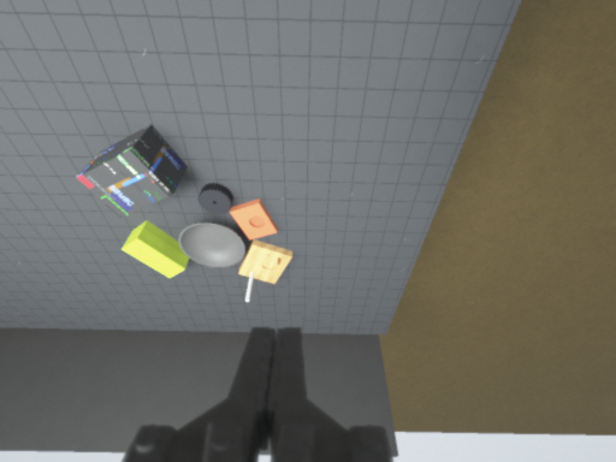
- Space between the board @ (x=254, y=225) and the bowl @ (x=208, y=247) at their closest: 11 millimeters
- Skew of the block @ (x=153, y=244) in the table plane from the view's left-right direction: 54 degrees
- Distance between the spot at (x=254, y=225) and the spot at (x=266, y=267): 110 millimeters
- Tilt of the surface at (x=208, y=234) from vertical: 90 degrees
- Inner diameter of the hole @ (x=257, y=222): 26 millimeters
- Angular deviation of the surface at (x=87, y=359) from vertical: 0 degrees
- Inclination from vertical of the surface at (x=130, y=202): 90 degrees
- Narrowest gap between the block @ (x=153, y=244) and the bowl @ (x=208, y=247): 9 millimeters
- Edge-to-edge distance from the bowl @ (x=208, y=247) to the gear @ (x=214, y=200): 15 millimeters
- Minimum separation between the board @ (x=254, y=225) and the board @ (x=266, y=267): 12 millimeters
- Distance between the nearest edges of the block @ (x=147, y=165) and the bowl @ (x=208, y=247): 78 millimeters
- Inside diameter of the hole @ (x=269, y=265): 28 millimeters
